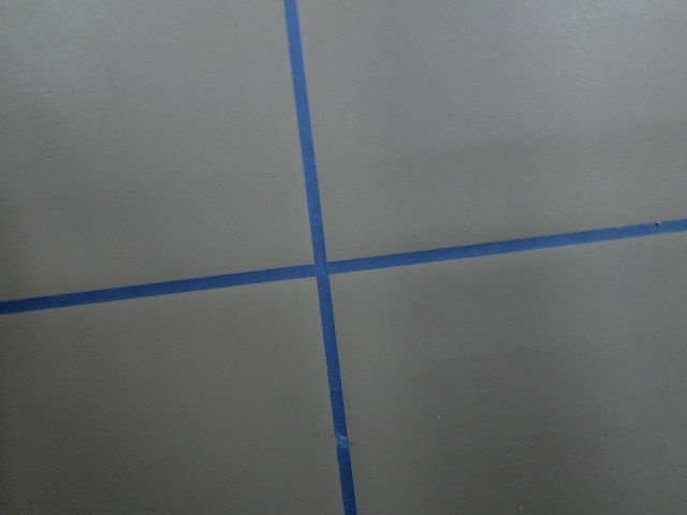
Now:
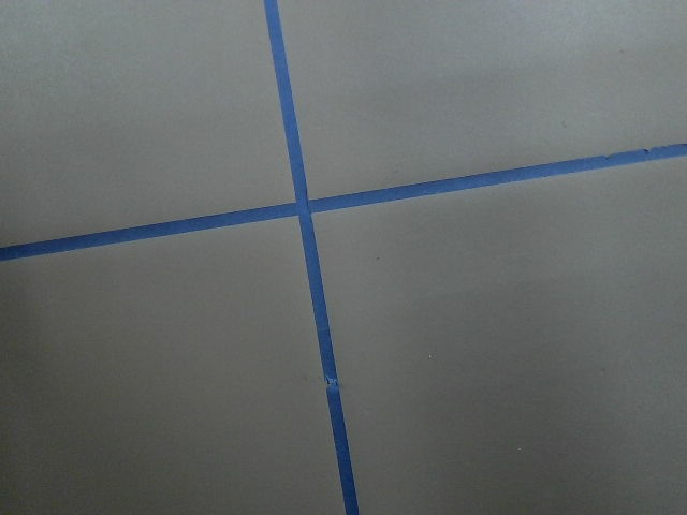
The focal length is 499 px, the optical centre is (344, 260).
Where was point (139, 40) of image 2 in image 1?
[163, 97]
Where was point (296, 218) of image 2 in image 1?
[314, 279]
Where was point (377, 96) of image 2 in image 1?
[397, 162]
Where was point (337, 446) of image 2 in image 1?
[345, 502]
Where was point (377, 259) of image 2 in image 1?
[391, 321]
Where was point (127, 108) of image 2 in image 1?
[150, 165]
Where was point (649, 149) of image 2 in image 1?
[660, 223]
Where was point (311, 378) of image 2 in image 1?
[322, 435]
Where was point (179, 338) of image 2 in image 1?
[194, 393]
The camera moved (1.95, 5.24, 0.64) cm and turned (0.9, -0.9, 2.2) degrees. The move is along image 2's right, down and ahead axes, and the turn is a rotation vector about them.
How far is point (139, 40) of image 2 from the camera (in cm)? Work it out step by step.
Same point in image 1: (163, 97)
Lens distortion: small
Corrected for the turn = (163, 97) rotated by (-0.9, 0.9, -2.2) degrees = (167, 113)
Parallax in y = 113 - 40 = 73 px
Pixels from centre = 113 - 260 = -147 px
Depth = (focal length · move down - pixels from centre · move ahead) / parallax = (499 · 5.24 - (-147) · 0.64) / 73 = (2614.76 - (-94.08)) / 73 = 2708.84 / 73 = 37.1 cm
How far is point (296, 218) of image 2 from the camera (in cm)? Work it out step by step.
Same point in image 1: (314, 279)
Lens distortion: small
Corrected for the turn = (314, 279) rotated by (-0.9, 0.9, -2.2) degrees = (323, 288)
Parallax in y = 288 - 218 = 70 px
Pixels from centre = 288 - 260 = 28 px
Depth = (focal length · move down - pixels from centre · move ahead) / parallax = (499 · 5.24 - 28 · 0.64) / 70 = (2614.76 - 17.92) / 70 = 2596.84 / 70 = 37.1 cm
